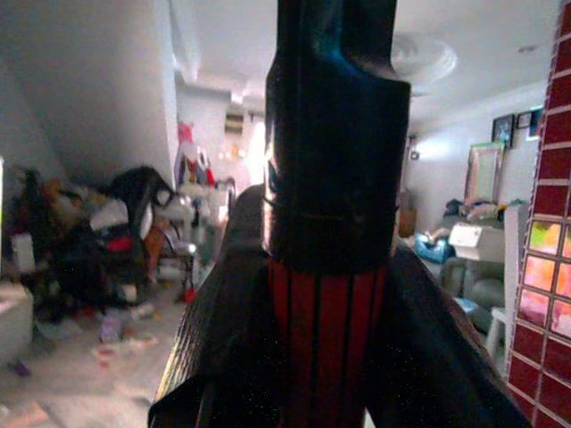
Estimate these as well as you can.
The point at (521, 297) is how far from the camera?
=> The camera is 0.523 m from the point at (521, 297).
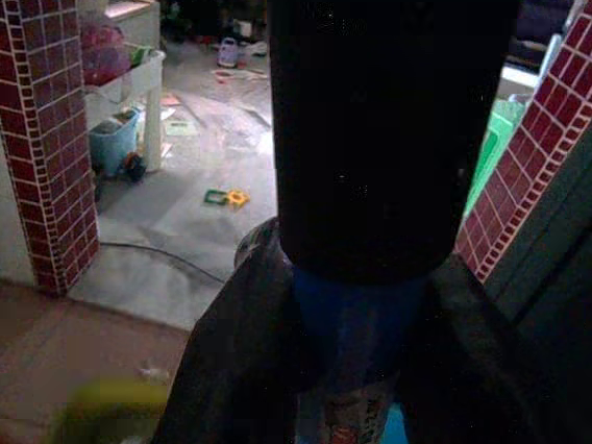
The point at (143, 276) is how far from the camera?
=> The camera is 1.098 m from the point at (143, 276).
